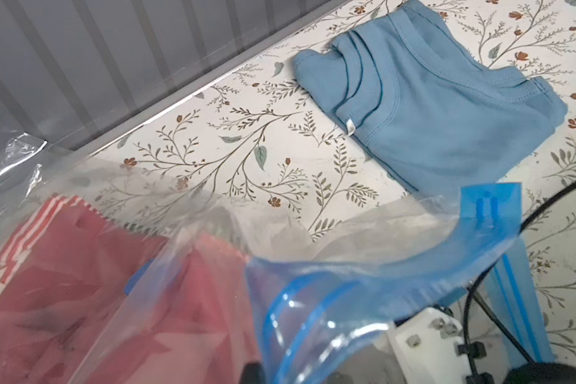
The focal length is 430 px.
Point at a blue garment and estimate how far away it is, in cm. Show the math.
Pixel: (449, 121)
Endpoints: (359, 25), (511, 167)
Span in pixels = sqrt((511 - 359)^2 + (167 - 25)^2) = 208 px
Actual span ≈ 23.2 cm
Depth = focal length * actual span / span in pixels = 430 * 23.2 / 208 = 48.0 cm
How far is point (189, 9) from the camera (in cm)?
52.2
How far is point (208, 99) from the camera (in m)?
0.53
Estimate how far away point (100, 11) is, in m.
0.46
